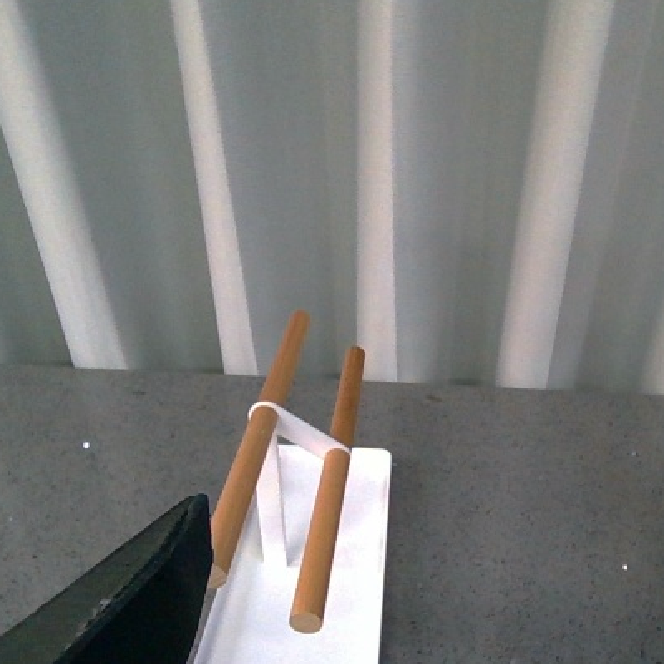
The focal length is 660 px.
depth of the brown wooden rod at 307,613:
293 millimeters
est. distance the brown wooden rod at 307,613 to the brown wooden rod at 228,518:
56 millimeters
